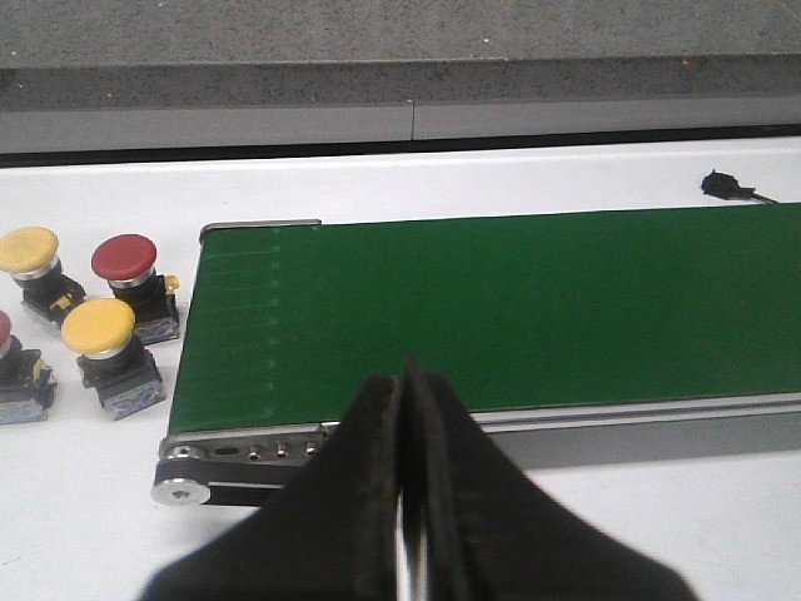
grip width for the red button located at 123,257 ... 4 cm.
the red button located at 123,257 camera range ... 38 cm.
